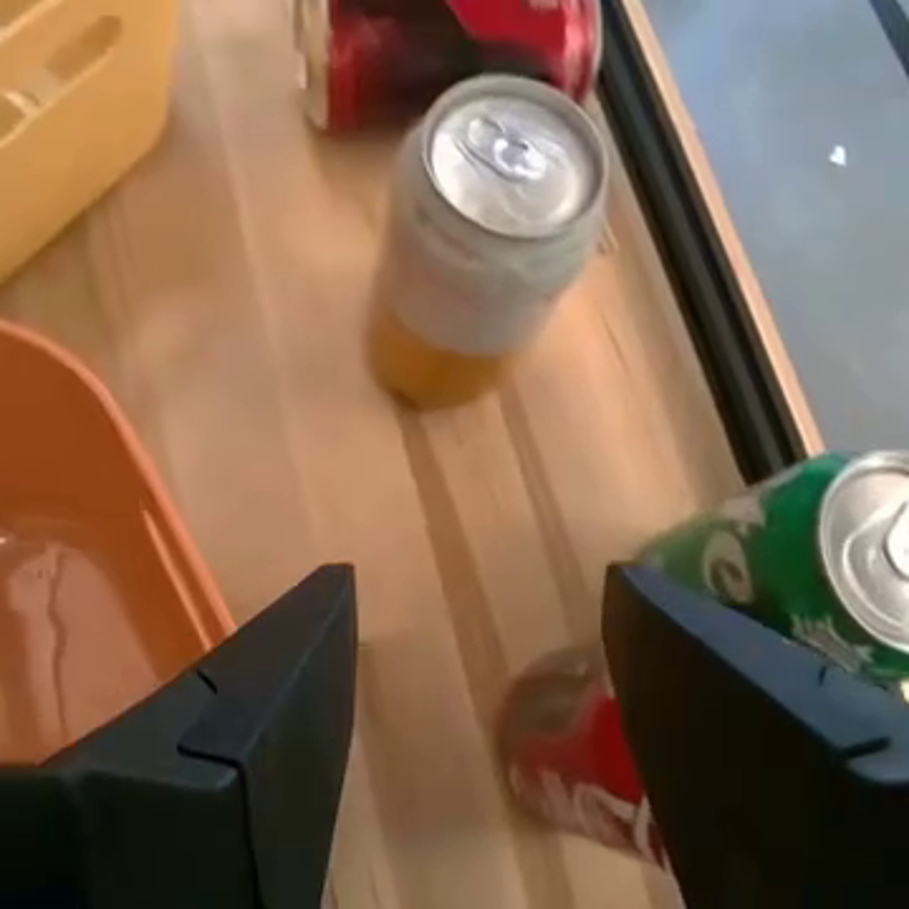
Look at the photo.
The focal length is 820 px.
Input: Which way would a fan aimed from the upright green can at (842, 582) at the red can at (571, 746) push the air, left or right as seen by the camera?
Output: left
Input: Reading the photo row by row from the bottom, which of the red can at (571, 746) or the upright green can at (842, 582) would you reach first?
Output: the red can
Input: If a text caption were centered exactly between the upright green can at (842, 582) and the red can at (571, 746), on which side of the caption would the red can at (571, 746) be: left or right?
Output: left
